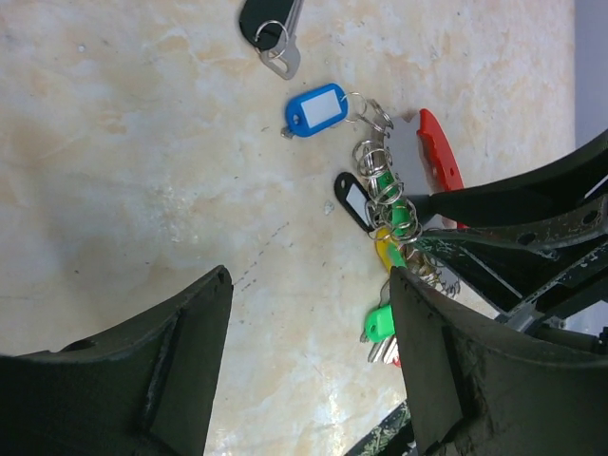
Estimate the distance from the fingertips to the blue-tagged key. (Unit: cm) Roughly is fine.
=> 10cm
